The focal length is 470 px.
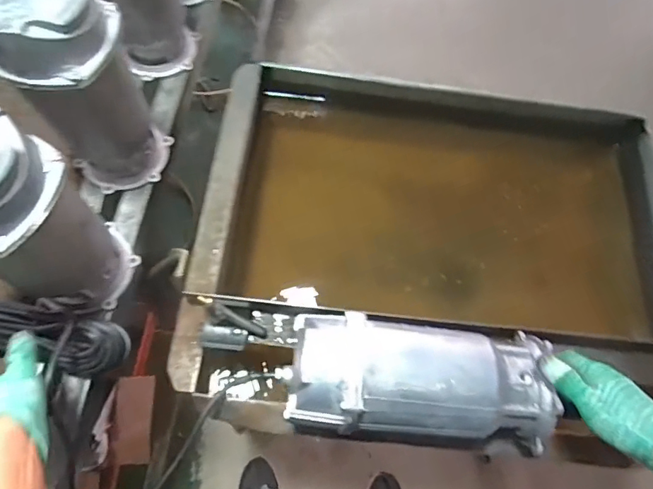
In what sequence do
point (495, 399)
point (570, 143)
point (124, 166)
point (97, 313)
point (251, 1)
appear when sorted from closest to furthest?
point (495, 399) < point (97, 313) < point (124, 166) < point (570, 143) < point (251, 1)

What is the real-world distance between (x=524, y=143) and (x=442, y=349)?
0.55m

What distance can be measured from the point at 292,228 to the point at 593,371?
24.71 inches

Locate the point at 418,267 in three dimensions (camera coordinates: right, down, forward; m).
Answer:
(0.177, 0.043, 0.900)

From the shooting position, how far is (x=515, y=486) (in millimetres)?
1390

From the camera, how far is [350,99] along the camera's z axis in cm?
94.9

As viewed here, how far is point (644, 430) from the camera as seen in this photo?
443 millimetres

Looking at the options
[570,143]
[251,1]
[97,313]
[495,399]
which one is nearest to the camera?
[495,399]

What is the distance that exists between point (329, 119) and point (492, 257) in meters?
0.44

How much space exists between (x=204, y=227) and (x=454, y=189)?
0.55m

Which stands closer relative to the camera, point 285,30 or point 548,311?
point 548,311

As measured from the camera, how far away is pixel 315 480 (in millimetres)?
1310

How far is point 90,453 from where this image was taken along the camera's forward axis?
1.16 meters

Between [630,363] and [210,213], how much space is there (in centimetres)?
64.0

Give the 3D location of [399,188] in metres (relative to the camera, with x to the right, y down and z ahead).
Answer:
(0.159, -0.122, 1.018)

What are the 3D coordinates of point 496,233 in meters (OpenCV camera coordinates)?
(0.355, -0.024, 0.980)

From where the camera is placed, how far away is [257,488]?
4.143 feet

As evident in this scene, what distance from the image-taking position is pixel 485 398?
1.680 ft

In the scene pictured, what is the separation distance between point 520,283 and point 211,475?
0.95 metres

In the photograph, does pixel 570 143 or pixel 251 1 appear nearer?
pixel 570 143

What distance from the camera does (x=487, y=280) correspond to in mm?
991

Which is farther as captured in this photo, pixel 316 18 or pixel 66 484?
pixel 316 18

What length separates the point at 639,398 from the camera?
0.48m
